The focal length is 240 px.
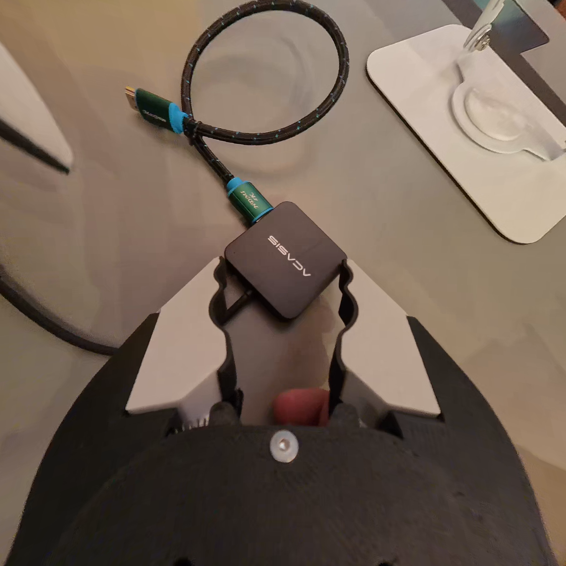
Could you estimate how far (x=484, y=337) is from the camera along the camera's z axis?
17.4 cm

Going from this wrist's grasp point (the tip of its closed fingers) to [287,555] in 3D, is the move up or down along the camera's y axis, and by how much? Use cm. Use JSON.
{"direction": "down", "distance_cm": 5.7}

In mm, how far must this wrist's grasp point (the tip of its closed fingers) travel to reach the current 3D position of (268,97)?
144

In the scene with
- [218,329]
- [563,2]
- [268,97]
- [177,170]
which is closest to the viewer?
[218,329]

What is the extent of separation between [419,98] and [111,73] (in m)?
0.26

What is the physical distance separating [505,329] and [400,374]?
0.566ft

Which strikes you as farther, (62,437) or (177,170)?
(177,170)

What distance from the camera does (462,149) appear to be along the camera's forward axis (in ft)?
0.70

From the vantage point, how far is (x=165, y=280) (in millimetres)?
145

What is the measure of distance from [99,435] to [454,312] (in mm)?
207

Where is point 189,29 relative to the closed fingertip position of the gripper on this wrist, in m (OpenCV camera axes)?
(-0.078, -0.197, 0.045)

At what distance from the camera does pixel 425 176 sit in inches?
8.02

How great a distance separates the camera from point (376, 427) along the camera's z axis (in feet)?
0.22

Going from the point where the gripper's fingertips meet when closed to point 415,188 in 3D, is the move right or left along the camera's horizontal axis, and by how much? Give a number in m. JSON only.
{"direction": "right", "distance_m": 0.110}

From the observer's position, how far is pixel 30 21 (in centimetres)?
17.3

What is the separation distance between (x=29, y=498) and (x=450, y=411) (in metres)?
0.09

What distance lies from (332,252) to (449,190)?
5.36 inches

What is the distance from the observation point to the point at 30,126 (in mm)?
62

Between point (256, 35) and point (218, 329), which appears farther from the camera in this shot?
point (256, 35)

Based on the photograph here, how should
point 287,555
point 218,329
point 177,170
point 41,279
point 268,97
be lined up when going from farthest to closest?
point 268,97
point 177,170
point 41,279
point 218,329
point 287,555

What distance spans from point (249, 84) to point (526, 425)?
326mm

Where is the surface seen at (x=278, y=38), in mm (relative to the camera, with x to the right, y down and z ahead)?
(-4, -220, 214)

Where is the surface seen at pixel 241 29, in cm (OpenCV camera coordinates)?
(-3.6, -22.4, 20.9)

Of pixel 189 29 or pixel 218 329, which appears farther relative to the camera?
pixel 189 29

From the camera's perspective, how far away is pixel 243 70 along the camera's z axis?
19.8cm

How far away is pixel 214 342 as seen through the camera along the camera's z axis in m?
0.08

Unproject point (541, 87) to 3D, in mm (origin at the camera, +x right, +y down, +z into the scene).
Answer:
(290, -220, 267)
